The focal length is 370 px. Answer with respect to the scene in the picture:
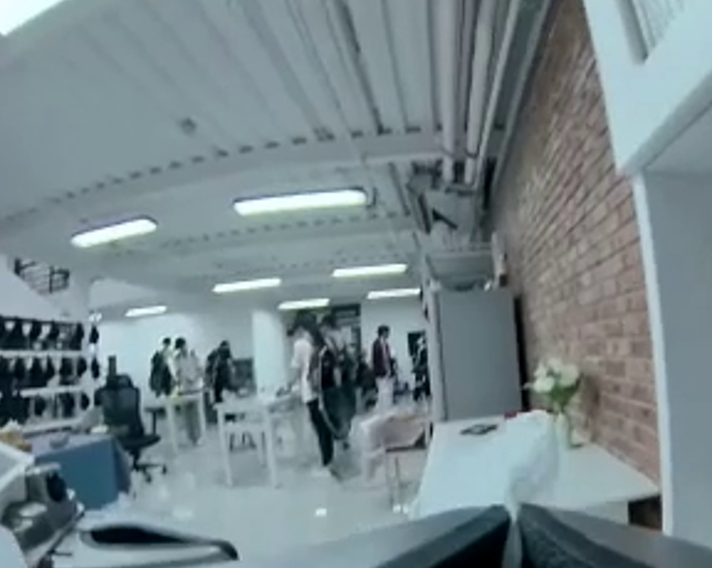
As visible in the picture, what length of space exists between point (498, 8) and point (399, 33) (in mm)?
783

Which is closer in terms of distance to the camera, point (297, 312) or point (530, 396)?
point (530, 396)

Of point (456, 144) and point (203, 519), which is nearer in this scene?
point (456, 144)

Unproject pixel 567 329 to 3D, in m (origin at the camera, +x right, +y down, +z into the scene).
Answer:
(0.792, 0.169, 1.261)

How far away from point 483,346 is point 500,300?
314mm

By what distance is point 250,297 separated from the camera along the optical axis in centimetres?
455.9

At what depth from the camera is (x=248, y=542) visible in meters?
2.276

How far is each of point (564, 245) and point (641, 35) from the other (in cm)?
119.1

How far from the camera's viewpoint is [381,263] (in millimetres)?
4001

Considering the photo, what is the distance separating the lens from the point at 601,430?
3.053ft

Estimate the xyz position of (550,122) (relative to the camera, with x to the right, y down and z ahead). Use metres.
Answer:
(0.738, -0.697, 1.346)

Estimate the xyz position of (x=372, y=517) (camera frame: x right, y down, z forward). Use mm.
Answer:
(10, 1582, 2358)

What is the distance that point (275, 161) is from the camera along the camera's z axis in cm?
323.9

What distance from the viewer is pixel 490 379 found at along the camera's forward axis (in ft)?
6.865

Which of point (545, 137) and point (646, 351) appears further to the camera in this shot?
point (545, 137)

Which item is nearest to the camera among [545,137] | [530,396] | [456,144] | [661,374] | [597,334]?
[661,374]

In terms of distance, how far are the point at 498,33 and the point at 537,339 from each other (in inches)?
59.90

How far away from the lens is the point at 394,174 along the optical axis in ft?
11.645

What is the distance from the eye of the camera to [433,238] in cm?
362.2

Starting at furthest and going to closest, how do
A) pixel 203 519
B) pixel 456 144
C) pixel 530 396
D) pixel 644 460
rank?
1. pixel 203 519
2. pixel 456 144
3. pixel 530 396
4. pixel 644 460

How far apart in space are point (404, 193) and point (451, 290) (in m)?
1.849

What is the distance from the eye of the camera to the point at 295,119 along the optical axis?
287.9 centimetres

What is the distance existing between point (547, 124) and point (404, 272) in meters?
2.552
